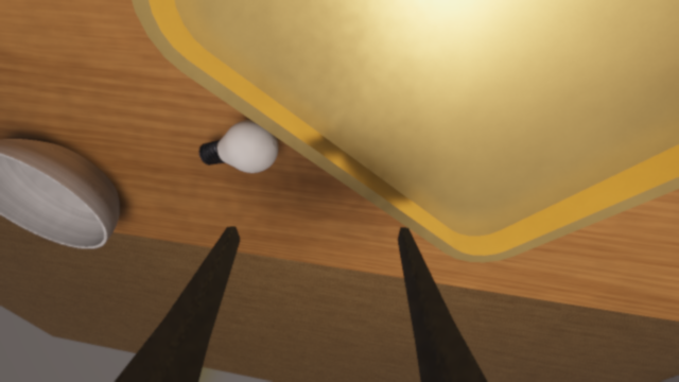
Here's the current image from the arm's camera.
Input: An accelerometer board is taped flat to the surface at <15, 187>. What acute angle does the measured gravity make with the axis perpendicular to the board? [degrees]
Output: approximately 62 deg
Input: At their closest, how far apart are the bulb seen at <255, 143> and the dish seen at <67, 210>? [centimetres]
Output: approximately 12.2 centimetres
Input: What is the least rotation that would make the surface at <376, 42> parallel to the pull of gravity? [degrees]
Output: approximately 90 deg
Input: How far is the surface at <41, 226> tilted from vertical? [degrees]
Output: approximately 9 deg
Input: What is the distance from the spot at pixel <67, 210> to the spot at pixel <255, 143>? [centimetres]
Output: approximately 27.3 centimetres
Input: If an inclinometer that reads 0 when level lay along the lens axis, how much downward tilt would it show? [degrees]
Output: approximately 48 deg
